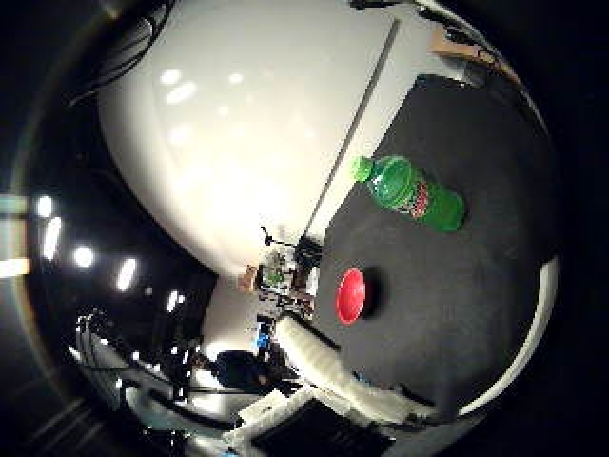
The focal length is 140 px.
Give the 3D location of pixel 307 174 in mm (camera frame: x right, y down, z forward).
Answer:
(32, -312, 863)

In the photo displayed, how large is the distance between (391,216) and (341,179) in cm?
49.2

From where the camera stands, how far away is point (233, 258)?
2750mm

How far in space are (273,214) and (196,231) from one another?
178.2 centimetres

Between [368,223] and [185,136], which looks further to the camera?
[185,136]

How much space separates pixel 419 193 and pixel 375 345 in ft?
1.193

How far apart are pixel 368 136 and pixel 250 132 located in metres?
0.619

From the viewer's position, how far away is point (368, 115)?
502 mm

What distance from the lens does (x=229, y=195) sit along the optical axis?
46.81 inches

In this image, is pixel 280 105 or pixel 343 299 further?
pixel 280 105

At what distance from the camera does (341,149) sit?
27.24 inches

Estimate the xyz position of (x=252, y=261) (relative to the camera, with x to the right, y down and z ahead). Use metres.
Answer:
(-0.938, 0.688, 2.612)

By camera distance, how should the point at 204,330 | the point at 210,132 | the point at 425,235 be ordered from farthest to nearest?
the point at 204,330 → the point at 210,132 → the point at 425,235

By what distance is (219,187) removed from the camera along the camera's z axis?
1135 mm

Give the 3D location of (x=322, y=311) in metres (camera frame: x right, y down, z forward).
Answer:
(0.107, 0.453, 0.694)

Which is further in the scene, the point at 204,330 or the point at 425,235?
the point at 204,330

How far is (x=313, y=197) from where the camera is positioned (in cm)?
100.2

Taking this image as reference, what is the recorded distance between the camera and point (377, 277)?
385 millimetres

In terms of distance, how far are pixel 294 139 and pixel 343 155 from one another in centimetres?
27.3

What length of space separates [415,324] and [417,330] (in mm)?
13

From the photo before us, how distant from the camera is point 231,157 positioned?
86.2 cm

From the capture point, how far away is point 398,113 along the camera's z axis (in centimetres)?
42.4

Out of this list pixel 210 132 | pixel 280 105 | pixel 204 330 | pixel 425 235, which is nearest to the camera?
pixel 425 235
